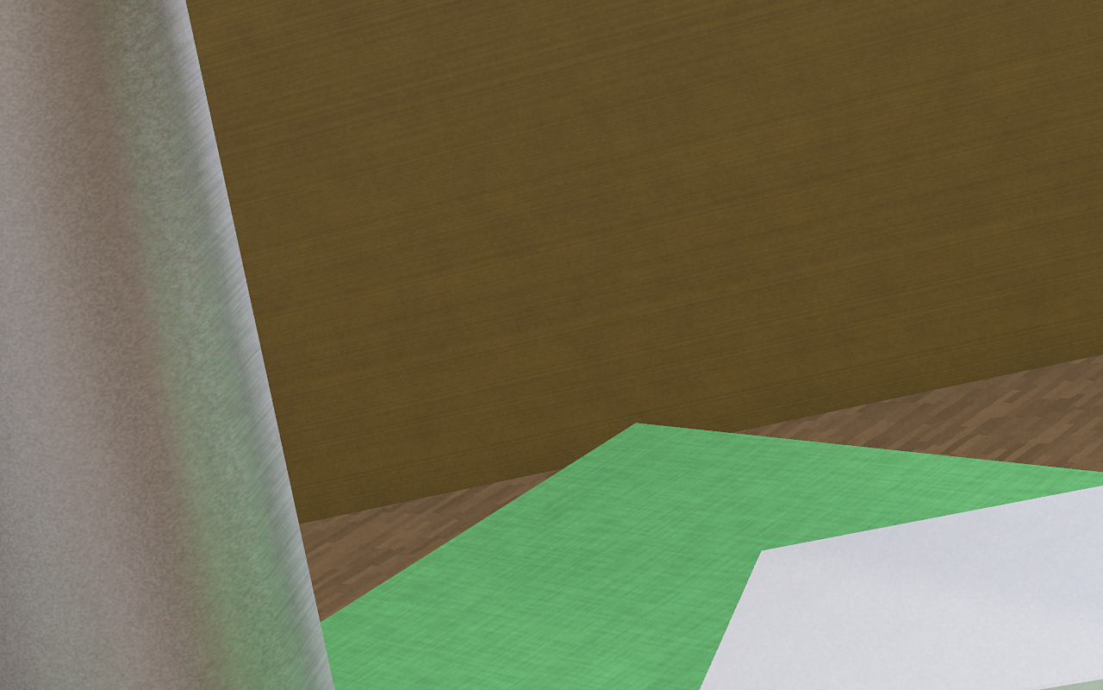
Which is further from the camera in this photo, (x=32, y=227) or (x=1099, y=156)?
(x=1099, y=156)

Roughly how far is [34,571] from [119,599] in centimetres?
1.4

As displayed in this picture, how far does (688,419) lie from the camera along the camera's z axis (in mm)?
3920

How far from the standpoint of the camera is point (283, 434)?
4087mm

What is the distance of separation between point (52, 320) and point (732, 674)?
500 mm

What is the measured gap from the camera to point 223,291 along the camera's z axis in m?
0.490

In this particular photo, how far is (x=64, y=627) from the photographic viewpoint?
48.0 cm

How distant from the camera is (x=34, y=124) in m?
0.456

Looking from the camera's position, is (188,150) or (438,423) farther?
(438,423)

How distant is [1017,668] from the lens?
87.4 centimetres

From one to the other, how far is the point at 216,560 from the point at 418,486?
3580 mm

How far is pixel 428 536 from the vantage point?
3.923 meters

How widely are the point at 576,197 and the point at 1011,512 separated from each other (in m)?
2.871

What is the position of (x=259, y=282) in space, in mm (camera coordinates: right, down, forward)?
(-393, -84, 4004)

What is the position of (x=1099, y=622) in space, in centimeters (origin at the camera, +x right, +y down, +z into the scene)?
(16.3, 8.2, 88.4)

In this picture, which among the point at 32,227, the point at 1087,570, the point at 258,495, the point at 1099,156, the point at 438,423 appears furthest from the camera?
the point at 438,423

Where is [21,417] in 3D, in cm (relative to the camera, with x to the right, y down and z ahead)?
(-8.3, 1.1, 46.8)

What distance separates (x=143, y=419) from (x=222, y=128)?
348.6cm

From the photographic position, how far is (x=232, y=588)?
1.618 feet

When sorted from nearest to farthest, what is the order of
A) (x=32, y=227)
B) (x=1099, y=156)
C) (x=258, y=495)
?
(x=32, y=227) → (x=258, y=495) → (x=1099, y=156)

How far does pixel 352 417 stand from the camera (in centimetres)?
404.9
